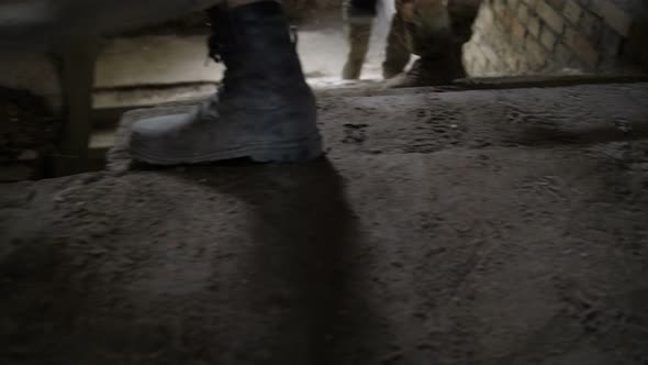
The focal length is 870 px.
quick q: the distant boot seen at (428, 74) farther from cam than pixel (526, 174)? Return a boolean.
true
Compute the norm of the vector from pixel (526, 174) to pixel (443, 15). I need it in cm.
112.2 centimetres
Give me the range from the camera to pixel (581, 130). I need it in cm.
221.0 centimetres
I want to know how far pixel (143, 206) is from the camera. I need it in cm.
199.0 centimetres
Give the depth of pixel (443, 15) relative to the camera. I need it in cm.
303.8 centimetres
